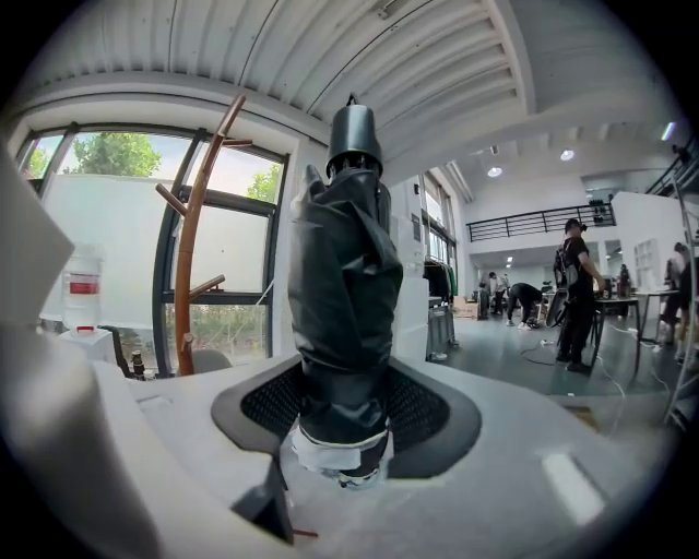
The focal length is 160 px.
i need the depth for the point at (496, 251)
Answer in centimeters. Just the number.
452.2

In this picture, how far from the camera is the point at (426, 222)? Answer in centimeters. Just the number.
359.1

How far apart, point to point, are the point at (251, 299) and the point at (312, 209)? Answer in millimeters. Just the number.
1492

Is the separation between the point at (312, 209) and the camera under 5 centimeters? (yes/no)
no

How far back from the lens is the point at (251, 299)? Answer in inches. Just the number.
52.0

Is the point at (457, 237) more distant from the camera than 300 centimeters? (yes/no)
yes

